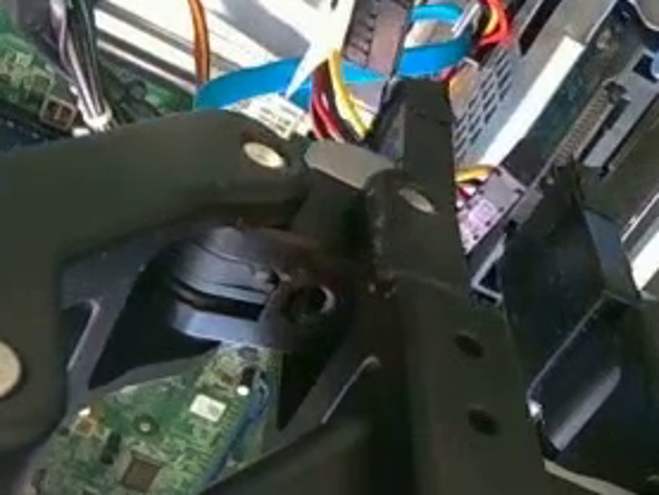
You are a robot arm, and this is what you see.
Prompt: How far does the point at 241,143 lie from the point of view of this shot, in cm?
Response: 11.0 centimetres

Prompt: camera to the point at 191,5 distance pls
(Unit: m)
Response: 0.309 metres

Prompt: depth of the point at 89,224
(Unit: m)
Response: 0.088 metres

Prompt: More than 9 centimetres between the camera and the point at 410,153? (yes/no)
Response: Yes

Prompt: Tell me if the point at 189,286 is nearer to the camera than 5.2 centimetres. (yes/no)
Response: No

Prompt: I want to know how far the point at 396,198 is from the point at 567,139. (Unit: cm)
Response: 8.4 centimetres

